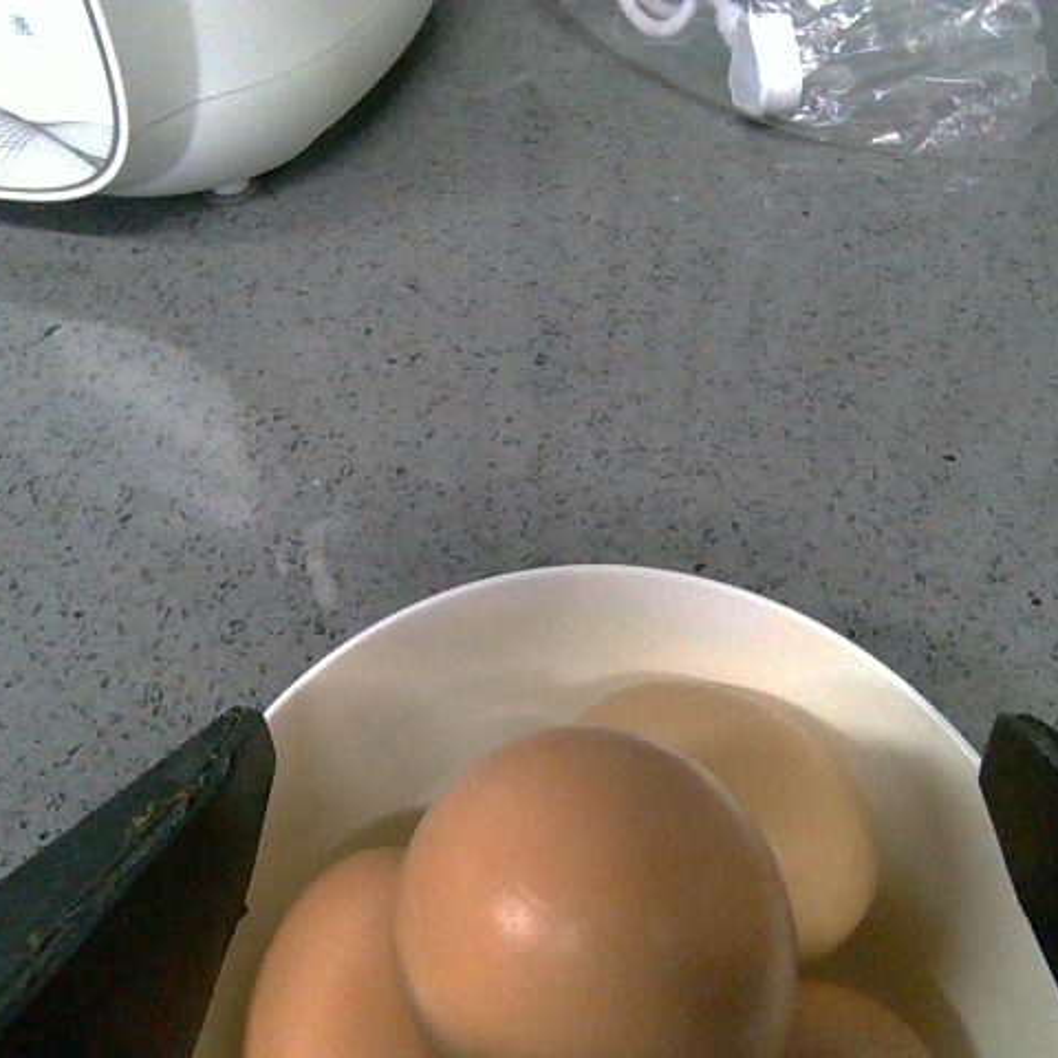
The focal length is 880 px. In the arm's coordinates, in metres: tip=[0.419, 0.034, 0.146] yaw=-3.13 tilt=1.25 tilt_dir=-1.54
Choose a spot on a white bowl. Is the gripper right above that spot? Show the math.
White bowl: pixel (486, 662)
Going straight down, the gripper lands at: (605, 935)
Error right in the picture ≈ -0.018 m
Error up in the picture ≈ 0.030 m
Picture right, in the arm's axes = (cos(yaw), sin(yaw)) = (cos(-3.13), sin(-3.13)) = (-1.000, -0.012)
Picture up, in the arm's axes = (-sin(yaw), cos(yaw)) = (0.012, -1.000)
Move = error right × picture right + error up × picture up = -0.018 × (-1.000, -0.012) + 0.030 × (0.012, -1.000) = (0.018, -0.030) m
New position = tip + move = (0.419, 0.034) + (0.018, -0.030) = (0.437, 0.004) m
Length of the move = √(0.018² + (-0.030)²) = 0.035 m
Lined up (within 0.02 m)? 0.035 ≥ 0.02, so no
